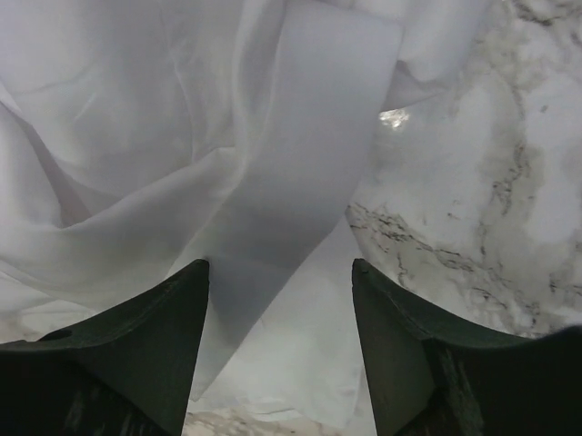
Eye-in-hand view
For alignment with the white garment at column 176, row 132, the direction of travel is left.
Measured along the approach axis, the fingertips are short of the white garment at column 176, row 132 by 0.053 metres.
